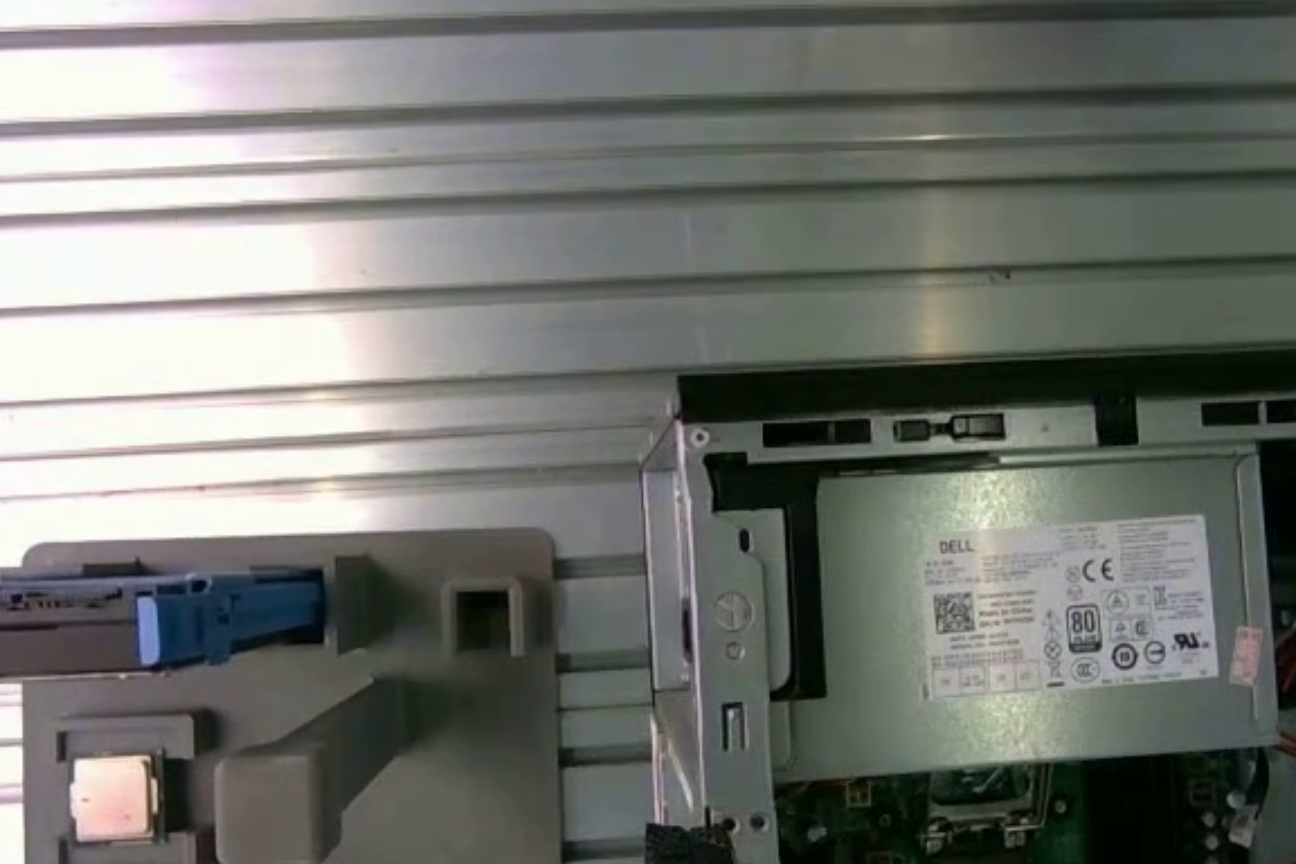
Roughly how far is the disk at (120, 631) from the processor chip at (111, 802) in the actual scene? Report lengths in cm. Leave out the unit.
Answer: 17.3
teleop here, will the processor chip fit between the pads at 6 cm open?
Answer: yes
how far away is the processor chip from the camera in this shot
Report lengths in cm. Leave out the unit.
Answer: 34.5
please estimate depth for the disk
Report lengths in cm. Leave out the unit.
Answer: 21.7
